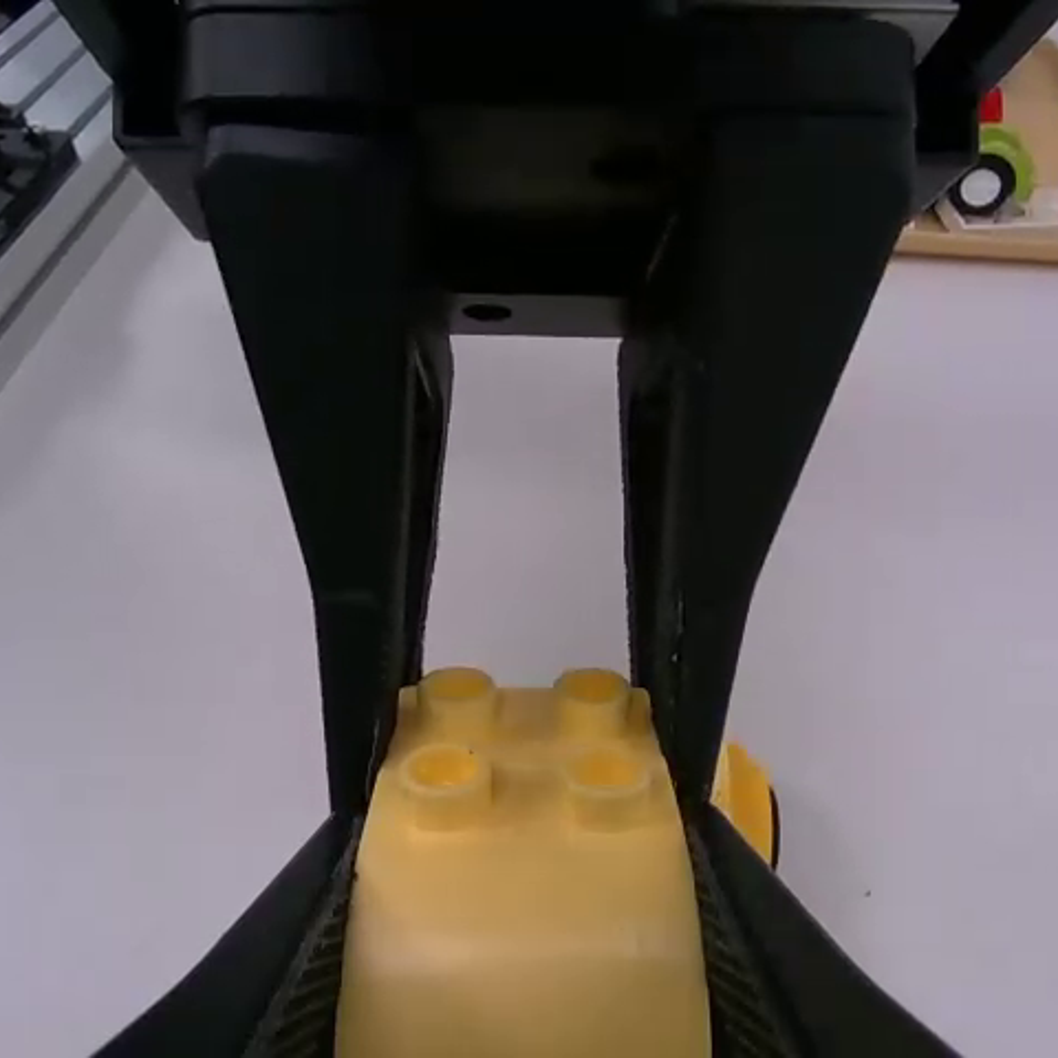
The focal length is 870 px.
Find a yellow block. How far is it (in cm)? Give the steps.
Pixel: (525, 924)
Endpoints: (358, 864), (688, 864)
Size in pixels = 688 - 358 = 330 px
True size: about 3.1 cm
Depth = focal length * true size / size in pixels = 870 * 3.1 / 330 = 8.2 cm
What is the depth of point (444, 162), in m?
0.09
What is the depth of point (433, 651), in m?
0.28
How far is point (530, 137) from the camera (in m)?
0.09
